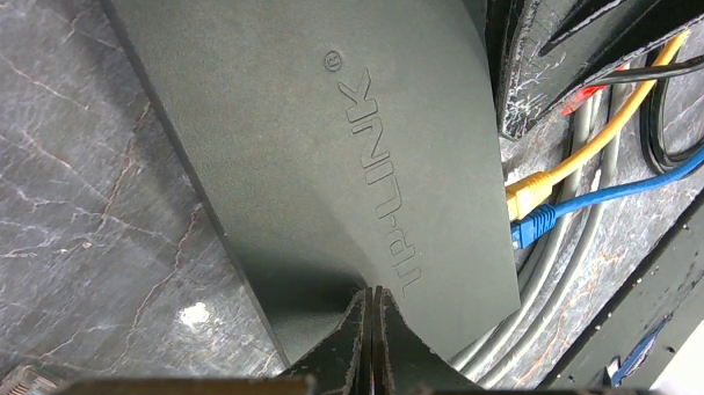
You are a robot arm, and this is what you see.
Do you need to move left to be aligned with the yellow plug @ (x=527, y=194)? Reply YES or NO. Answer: NO
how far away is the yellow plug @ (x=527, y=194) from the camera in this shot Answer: It's roughly 19.0 centimeters from the lens.
